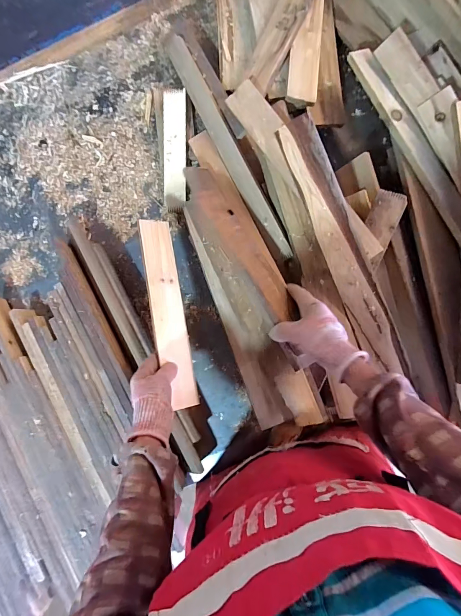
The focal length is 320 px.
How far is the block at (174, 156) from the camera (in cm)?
66.0
